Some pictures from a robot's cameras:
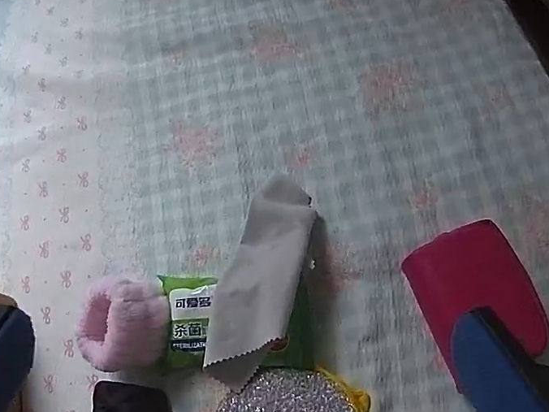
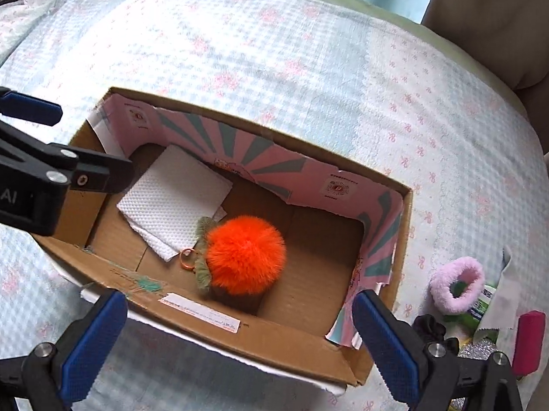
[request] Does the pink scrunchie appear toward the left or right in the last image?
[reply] right
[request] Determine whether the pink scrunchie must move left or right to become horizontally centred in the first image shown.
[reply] right
